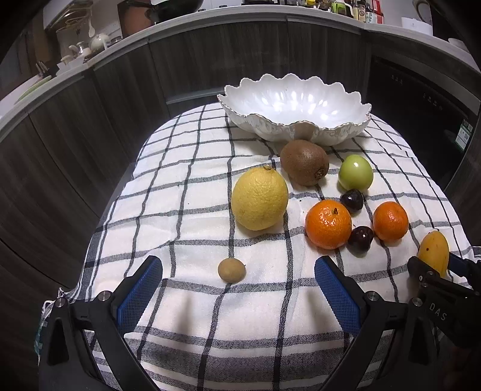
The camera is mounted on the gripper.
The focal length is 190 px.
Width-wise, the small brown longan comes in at 2.2 centimetres.
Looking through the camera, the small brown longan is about 14.7 centimetres away.
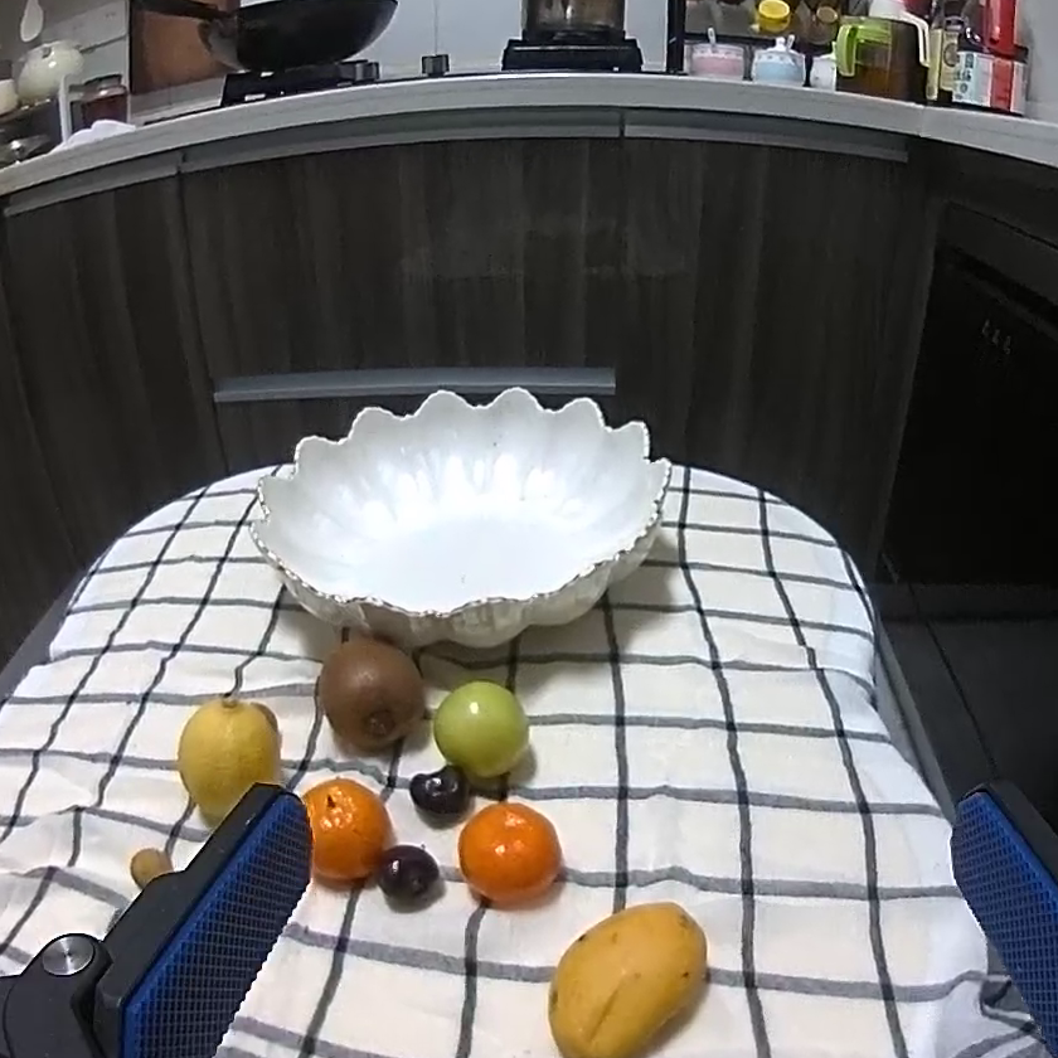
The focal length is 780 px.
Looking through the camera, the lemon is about 32.2 centimetres away.
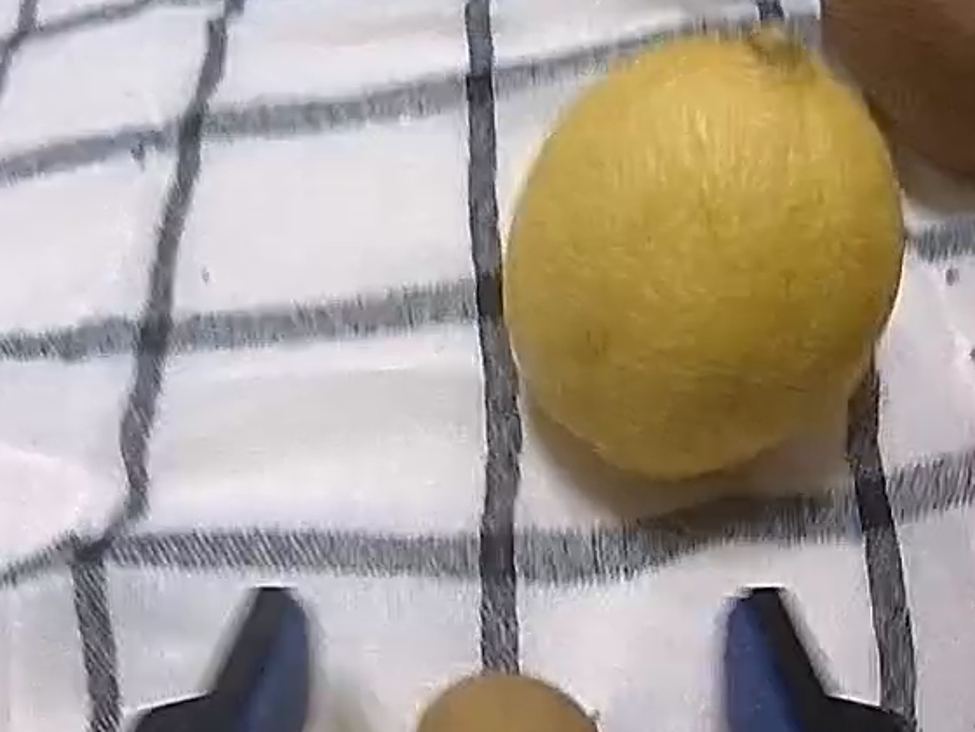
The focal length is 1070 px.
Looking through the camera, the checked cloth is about 19.4 centimetres away.
